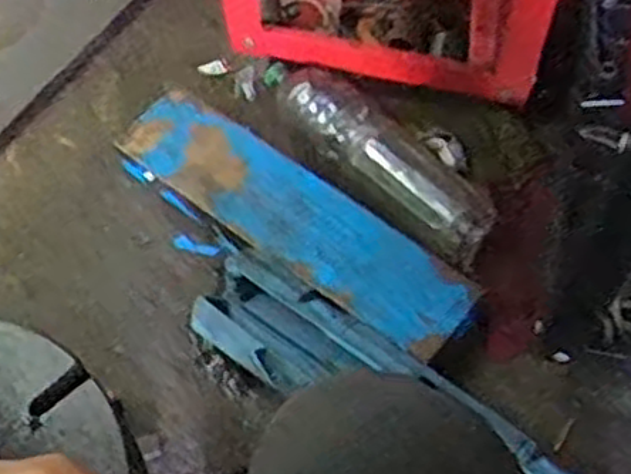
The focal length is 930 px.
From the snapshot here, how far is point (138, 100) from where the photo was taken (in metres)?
1.109

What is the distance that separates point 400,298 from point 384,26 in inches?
12.46

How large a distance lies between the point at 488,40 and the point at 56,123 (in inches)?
19.50

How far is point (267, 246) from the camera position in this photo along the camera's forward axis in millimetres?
974

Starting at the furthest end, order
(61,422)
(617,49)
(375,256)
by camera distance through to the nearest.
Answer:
(617,49)
(375,256)
(61,422)

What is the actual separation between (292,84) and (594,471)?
0.542 m

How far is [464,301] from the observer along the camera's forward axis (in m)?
0.933

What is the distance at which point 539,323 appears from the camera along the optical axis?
928 mm

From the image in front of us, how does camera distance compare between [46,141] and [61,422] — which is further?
[46,141]

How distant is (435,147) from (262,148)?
0.203 metres

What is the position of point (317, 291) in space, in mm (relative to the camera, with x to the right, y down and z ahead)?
(2, 56, 954)

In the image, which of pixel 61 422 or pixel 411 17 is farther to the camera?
pixel 411 17

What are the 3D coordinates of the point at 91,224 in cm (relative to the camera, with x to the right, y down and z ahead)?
(-24.8, -1.3, 103.8)

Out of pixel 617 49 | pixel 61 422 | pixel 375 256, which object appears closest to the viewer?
pixel 61 422

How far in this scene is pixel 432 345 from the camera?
932 millimetres

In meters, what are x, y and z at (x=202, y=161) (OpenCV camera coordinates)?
(-0.122, -0.080, 1.013)

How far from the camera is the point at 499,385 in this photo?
97.9 centimetres

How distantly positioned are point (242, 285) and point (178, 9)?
0.404 meters

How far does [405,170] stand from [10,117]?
1.497 feet

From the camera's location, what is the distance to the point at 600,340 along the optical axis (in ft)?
2.995

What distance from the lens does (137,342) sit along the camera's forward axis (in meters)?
0.975

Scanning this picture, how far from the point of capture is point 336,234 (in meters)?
0.972

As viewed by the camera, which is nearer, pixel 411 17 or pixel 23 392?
pixel 23 392
